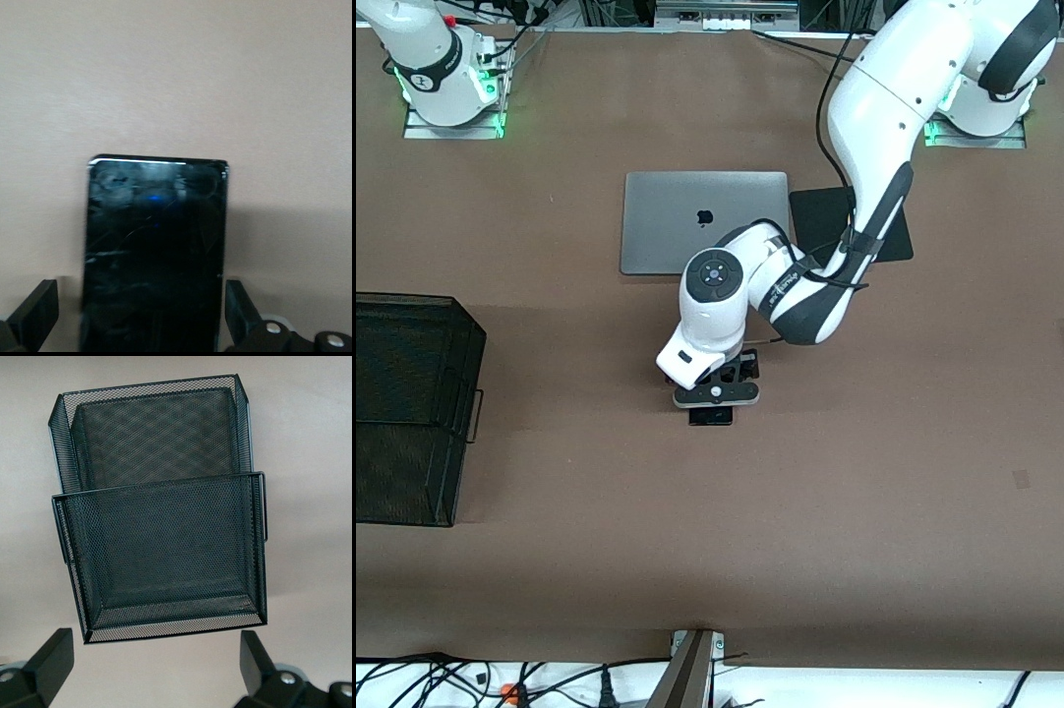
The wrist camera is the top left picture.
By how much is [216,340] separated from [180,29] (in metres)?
0.16

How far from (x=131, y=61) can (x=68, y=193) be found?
0.255ft

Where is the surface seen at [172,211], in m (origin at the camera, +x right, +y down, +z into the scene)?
(-0.002, 0.018, 0.143)

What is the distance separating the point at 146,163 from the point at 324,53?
111 mm

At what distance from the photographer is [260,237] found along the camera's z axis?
15.5cm

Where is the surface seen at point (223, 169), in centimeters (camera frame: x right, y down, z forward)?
(2.4, -0.3, 14.5)

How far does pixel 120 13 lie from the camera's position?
0.15 metres

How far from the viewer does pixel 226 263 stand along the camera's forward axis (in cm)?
15.4

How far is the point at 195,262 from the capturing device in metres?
0.14

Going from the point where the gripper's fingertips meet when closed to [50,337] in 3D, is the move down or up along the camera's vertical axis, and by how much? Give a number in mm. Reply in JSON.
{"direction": "down", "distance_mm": 24}

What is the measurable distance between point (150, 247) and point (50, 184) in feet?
0.20

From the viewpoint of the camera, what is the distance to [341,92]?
0.16 m

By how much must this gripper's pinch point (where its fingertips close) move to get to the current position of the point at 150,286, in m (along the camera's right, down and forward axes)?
(0.006, -0.008, -0.021)

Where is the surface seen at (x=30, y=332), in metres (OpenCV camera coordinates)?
(-0.061, 0.066, 0.115)

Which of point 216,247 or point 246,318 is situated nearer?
point 246,318

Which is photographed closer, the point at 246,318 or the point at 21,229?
the point at 246,318

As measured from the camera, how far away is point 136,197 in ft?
0.47

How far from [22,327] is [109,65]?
129 millimetres

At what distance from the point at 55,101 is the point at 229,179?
0.333ft

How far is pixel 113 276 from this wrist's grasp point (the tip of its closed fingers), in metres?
0.03

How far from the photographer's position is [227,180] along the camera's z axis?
146mm

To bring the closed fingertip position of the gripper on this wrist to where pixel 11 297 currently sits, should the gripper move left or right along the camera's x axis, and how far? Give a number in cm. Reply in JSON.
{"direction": "left", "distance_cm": 7.0}

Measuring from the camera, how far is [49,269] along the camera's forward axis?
0.15 meters

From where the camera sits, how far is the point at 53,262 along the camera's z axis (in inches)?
5.87

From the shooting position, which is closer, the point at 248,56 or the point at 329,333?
the point at 329,333
